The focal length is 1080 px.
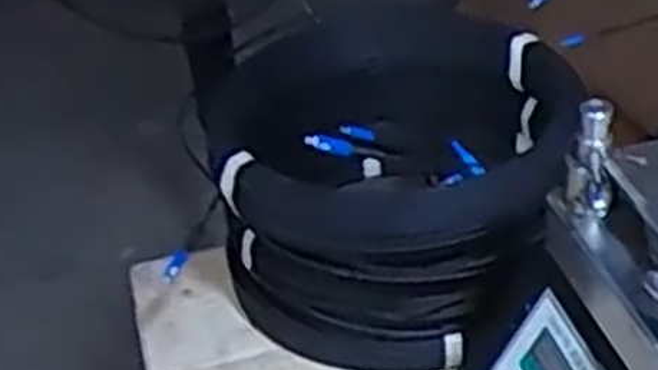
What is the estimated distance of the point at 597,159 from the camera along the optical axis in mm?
619

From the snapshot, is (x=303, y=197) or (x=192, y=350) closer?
(x=303, y=197)

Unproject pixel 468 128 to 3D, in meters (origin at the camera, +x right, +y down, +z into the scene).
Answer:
(0.143, -0.059, 1.120)

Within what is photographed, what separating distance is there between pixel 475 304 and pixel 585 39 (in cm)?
75.6

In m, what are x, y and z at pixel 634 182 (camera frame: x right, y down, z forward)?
(0.178, -0.002, 0.618)

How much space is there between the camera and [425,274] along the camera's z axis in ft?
2.622

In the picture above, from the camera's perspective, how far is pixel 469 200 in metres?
0.787

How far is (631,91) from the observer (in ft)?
5.051

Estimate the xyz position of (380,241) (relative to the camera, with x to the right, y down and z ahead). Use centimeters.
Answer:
(3.7, 4.1, 78.3)

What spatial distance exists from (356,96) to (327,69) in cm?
5.0

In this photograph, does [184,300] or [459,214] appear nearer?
[459,214]

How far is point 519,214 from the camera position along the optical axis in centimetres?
79.2

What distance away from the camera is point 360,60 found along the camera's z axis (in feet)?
3.280

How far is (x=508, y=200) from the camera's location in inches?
31.03

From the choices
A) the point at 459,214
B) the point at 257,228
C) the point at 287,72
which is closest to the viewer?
the point at 459,214

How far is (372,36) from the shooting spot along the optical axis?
97.9 cm

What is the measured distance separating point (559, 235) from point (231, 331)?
1.301ft

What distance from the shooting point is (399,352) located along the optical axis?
2.848 feet

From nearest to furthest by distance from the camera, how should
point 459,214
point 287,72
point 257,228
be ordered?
point 459,214
point 257,228
point 287,72

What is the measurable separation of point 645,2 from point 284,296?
74.8 cm

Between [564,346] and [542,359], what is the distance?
0.023 m

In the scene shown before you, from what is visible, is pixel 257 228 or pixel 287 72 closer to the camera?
pixel 257 228

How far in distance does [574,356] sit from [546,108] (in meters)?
0.387
